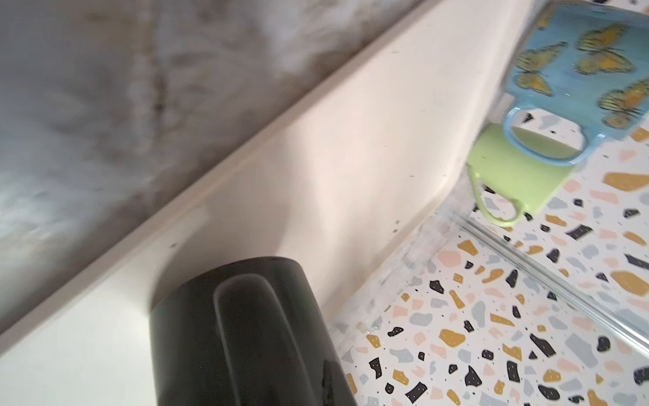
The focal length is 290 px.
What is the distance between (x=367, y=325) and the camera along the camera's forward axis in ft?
2.32

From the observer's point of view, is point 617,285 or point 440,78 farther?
point 617,285

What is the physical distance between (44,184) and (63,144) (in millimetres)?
13

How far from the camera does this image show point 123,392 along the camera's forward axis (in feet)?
0.51

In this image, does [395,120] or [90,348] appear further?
[395,120]

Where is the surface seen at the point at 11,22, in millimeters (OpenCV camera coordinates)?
(-67, -36, 58)

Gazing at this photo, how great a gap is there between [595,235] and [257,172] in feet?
2.57

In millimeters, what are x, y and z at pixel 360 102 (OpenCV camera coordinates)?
(18, -49, 160)

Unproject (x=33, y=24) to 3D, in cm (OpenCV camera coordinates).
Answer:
(-6.4, -3.7, 6.1)

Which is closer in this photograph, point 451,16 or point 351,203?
point 451,16

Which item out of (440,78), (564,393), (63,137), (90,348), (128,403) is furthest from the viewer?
(564,393)

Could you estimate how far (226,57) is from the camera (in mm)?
97

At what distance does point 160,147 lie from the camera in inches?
3.82

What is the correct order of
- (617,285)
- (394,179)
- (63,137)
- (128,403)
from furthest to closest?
(617,285) > (394,179) > (128,403) > (63,137)

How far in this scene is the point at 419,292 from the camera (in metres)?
0.85

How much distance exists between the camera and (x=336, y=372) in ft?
0.27

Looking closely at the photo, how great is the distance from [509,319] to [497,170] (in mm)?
596

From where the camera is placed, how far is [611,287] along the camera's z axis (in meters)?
0.69

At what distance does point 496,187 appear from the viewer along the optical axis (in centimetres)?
39.6

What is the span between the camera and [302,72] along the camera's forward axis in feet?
0.41

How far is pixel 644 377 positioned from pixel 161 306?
106.7cm

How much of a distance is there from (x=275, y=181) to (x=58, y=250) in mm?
88

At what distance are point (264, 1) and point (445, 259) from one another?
0.91m
